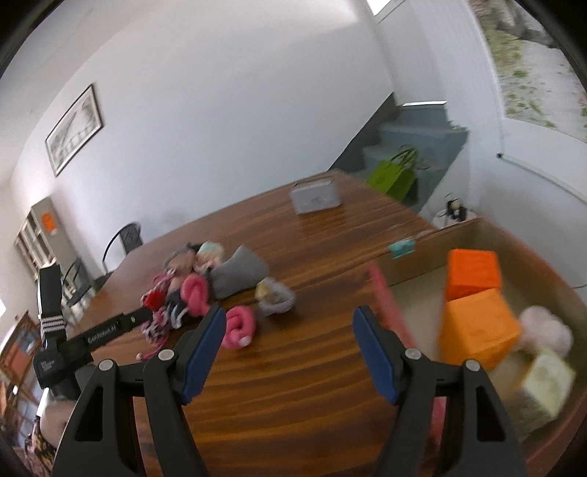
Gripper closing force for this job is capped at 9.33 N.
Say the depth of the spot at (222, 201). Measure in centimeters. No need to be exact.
200 centimetres.
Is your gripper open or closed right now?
Open
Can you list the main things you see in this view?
Wooden table, open bin, orange blocks, pile of mixed soft-looking items, green object, picture frame, black gripper fingers
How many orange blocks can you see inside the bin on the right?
Two
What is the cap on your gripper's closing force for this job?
9.33 N
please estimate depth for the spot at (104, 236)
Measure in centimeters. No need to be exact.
208 centimetres.
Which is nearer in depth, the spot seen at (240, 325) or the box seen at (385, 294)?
The box.
